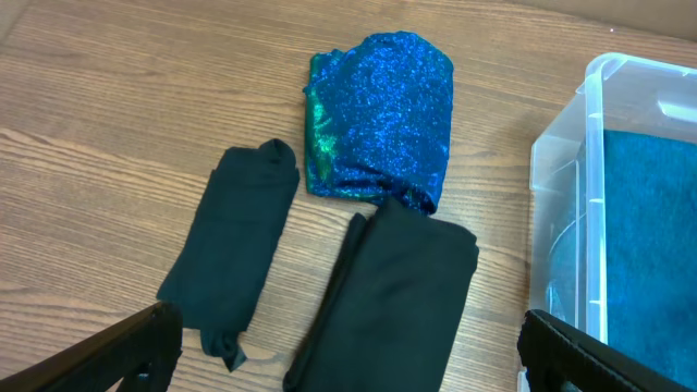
Prompt: In terms of the image's left and right, which way does the smaller black cloth seen at <211, 286> go to reach the container seen at <635, 97>?
[1] right
[2] left
Response: 1

Prompt: left or right: which way does the container seen at <635, 97> go to reach the sparkly blue cloth seen at <378, 90>?
[1] right
[2] left
Response: 2

Prompt: Is the width of the sparkly blue cloth seen at <378, 90> smaller than 40 centimetres?
[1] No
[2] Yes
Response: 2

